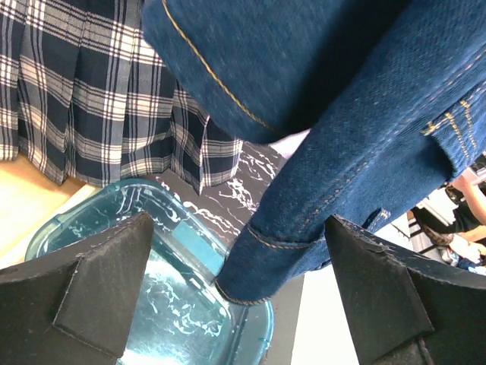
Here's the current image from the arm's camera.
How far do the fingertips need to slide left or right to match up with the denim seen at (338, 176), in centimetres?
Right 3.8 centimetres.

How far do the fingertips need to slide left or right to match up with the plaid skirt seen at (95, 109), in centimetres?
Left 19.2 centimetres.

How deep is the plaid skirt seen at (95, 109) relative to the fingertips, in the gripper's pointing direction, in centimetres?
23.8 centimetres.

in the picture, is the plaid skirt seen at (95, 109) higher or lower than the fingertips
Higher.

